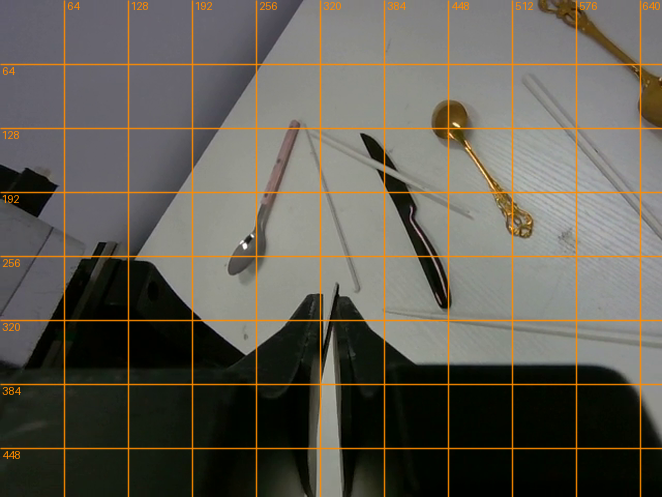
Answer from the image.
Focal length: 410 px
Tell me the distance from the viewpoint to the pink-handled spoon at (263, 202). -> 51.7 cm
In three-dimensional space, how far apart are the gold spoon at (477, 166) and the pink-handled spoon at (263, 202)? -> 26.3 cm
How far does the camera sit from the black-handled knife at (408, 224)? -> 39.9 cm
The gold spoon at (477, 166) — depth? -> 37.4 cm
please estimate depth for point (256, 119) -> 57.9 cm
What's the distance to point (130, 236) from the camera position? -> 70.0 cm
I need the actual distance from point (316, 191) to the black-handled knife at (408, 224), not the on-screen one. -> 13.2 cm
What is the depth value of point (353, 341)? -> 9.8 cm
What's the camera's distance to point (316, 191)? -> 48.3 cm
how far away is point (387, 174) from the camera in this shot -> 42.8 cm
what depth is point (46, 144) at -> 54.1 cm
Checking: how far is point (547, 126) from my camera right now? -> 34.7 cm
